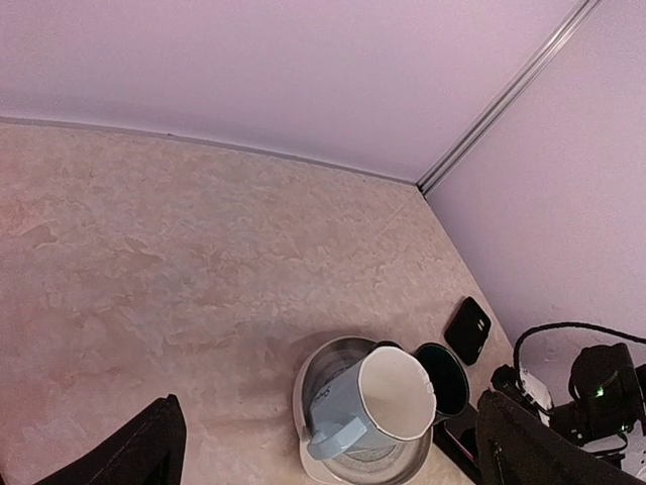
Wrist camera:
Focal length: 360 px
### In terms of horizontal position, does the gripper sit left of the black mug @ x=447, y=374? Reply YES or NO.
YES

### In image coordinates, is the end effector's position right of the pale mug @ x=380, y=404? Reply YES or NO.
NO

